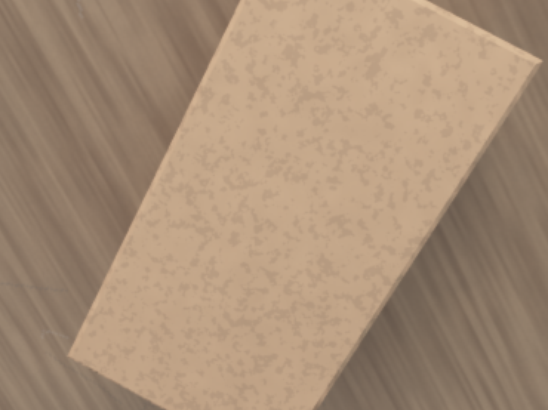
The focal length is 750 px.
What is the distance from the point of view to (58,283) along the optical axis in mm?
157

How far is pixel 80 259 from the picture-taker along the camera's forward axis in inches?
6.10

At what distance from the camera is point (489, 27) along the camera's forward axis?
0.13 metres

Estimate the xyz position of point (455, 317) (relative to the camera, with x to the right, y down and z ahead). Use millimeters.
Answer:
(35, 22, 150)

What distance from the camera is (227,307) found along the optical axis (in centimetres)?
11.4

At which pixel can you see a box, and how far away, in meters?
(295, 196), 0.108 meters

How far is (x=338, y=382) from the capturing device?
157 millimetres

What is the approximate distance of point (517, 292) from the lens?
5.80 inches

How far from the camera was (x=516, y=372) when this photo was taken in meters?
0.15

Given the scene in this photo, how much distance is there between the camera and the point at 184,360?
0.12 meters
